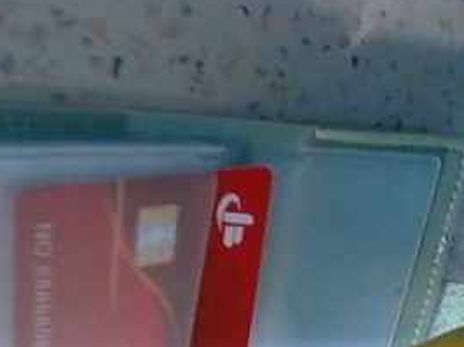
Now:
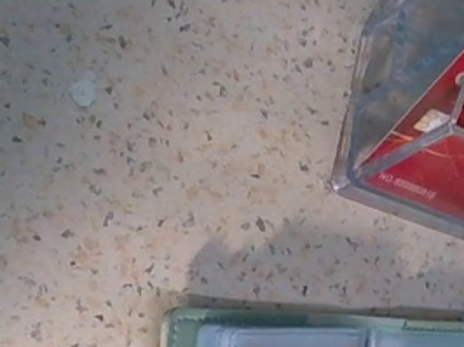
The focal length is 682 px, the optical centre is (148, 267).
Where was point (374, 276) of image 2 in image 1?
[259, 42]
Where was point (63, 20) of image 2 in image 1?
out of view
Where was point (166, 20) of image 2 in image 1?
out of view
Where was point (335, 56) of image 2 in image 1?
out of view
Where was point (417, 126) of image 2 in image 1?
out of view
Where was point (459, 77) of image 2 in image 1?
out of view
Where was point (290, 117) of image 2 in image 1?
out of view
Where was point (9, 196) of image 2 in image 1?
out of view
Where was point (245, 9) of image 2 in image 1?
out of view
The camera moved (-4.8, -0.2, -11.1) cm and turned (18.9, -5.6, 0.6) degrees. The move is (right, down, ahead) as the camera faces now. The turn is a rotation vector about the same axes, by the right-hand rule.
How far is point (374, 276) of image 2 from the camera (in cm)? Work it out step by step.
Match in image 1: (259, 42)
Lens distortion: small
Without the rotation = (259, 42) rotated by (-18.9, 5.6, -0.6) degrees = (321, 271)
Parallax in x = 321 − 374 = -53 px
Pixels from centre = 321 − 148 = 173 px
Depth = (focal length × move right − pixels from centre × move ahead) ÷ parallax = (682 × (-4.8) − 173 × (-11.1)) ÷ (-53) = (-3273.6 − (-1920.3)) ÷ (-53) = -1353.3 ÷ (-53) = 25.5 cm
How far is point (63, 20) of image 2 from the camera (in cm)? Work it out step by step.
Match in image 1: out of view, so can't triangulate
Depth by eye ≈ 19.1 cm
